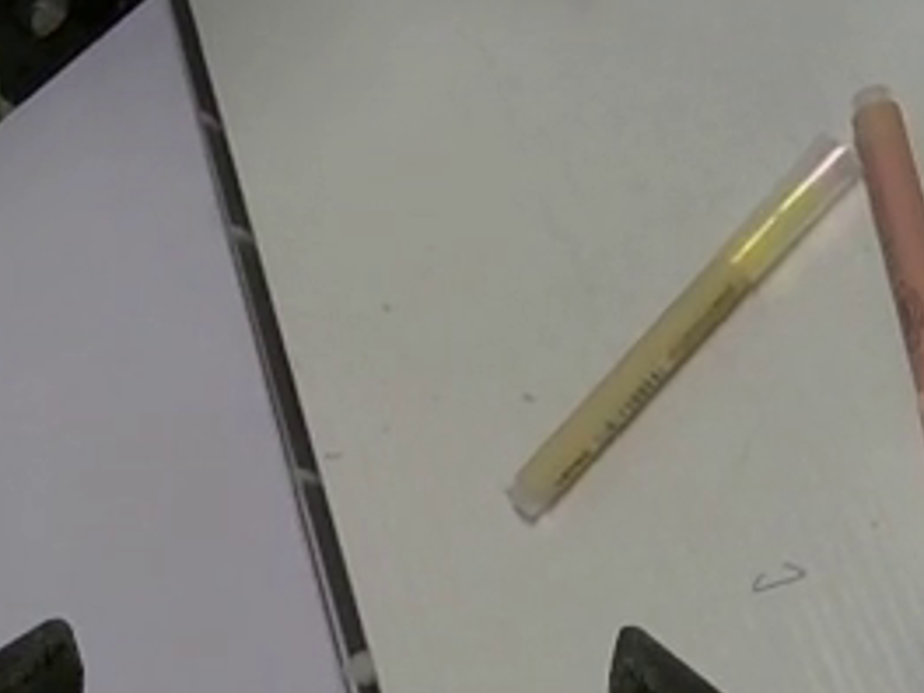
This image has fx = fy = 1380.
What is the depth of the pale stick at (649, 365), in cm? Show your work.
True size ≈ 12.2 cm
Edge pixels: (516, 510), (851, 147)
Size in the image = √((851 - 516)² + (510 - 147)²) = 494 px
Depth = focal length × true size / size in the image = 1380 × 12.2 / 494 = 34.1 cm
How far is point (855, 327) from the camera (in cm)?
32.4
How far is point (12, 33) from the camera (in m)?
0.554
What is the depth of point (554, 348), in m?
0.369
